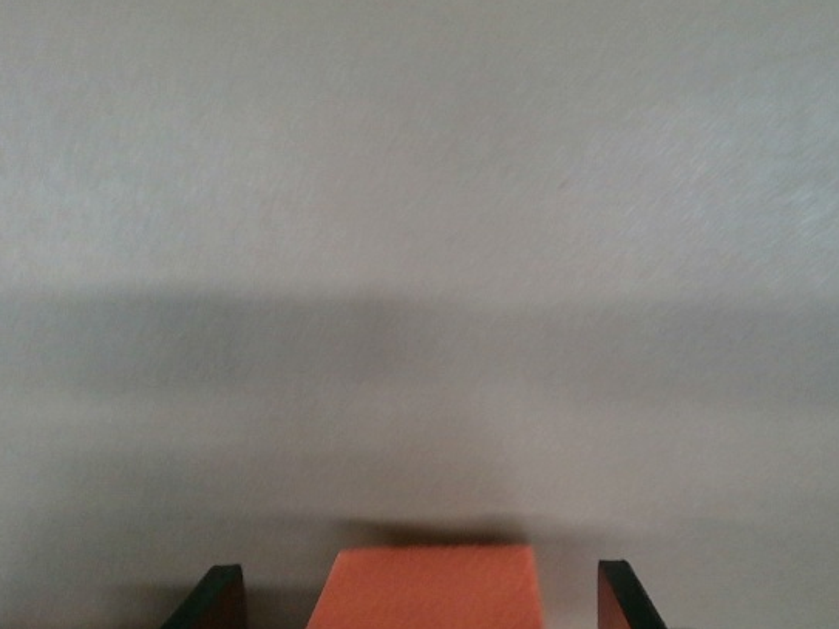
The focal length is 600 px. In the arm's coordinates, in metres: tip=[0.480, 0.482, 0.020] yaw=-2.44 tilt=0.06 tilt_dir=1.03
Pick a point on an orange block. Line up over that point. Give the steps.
Orange block: pixel (424, 623)
Where the gripper would land: (421, 572)
Error right in the image ≈ 0.003 m
Error up in the image ≈ -0.003 m
Image right, in the arm's axes = (cos(yaw), sin(yaw)) = (cos(-2.44), sin(-2.44)) = (-0.764, -0.645)
Image up, in the arm's axes = (-sin(yaw), cos(yaw)) = (0.645, -0.764)
Move = error right × image right + error up × image up = 0.003 × (-0.764, -0.645) + (-0.003) × (0.645, -0.764) = (-0.004, 0.000) m
Target = tip + move = (0.480, 0.482) + (-0.004, 0.000) = (0.476, 0.482) m
Distance to move = √((-0.004)² + 0.000²) = 0.004 m
Already lined up (within 0.02 m)? 0.004 < 0.02, so yes
